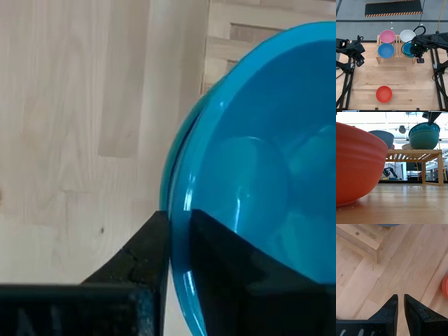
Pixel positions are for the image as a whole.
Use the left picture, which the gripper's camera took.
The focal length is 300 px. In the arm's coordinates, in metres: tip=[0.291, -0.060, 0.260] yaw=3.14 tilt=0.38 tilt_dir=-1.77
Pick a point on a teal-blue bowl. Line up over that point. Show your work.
Teal-blue bowl: at (314, 168)
Where the gripper would land: (138, 186)
Offset right in the image ≈ 0.088 m
Offset up in the image ≈ 0.020 m
Image right, in the arm's axes = (cos(yaw), sin(yaw)) = (cos(3.14), sin(3.14)) = (-1.000, 0.002)
Image up, in the arm's axes = (-sin(yaw), cos(yaw)) = (-0.002, -1.000)
Move = offset right · image right + offset up · image up = 0.088 · (-1.000, 0.002) + 0.020 · (-0.002, -1.000) = (-0.088, -0.020) m
Target = tip + move = (0.291, -0.060) + (-0.088, -0.020) = (0.203, -0.080) m
Length of the move = √((-0.088)² + (-0.020)²) = 0.090 m
Lined up already (within 0.02 m)? 0.090 ≥ 0.02, so no
